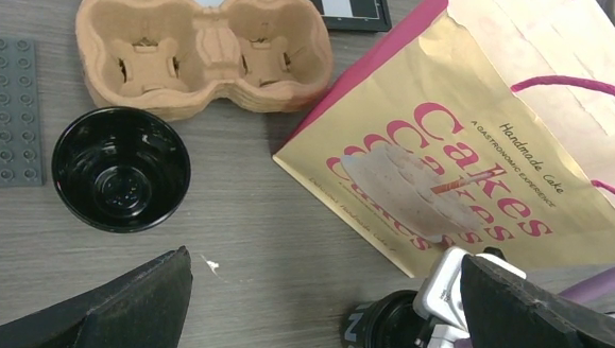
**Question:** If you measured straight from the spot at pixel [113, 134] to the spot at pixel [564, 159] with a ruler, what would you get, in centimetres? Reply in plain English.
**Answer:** As the crow flies, the spot at pixel [113, 134] to the spot at pixel [564, 159] is 31.3 cm.

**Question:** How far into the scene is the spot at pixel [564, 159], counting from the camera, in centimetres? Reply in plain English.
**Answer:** The range from the camera to the spot at pixel [564, 159] is 25.6 cm.

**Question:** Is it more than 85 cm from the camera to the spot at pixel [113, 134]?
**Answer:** No.

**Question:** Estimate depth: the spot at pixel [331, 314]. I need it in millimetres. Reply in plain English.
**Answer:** The estimated depth of the spot at pixel [331, 314] from the camera is 467 mm.

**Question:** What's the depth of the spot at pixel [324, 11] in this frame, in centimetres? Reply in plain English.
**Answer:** From the viewpoint of this photo, the spot at pixel [324, 11] is 52.1 cm away.

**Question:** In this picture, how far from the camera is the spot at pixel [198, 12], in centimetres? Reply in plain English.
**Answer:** The depth of the spot at pixel [198, 12] is 41.0 cm.

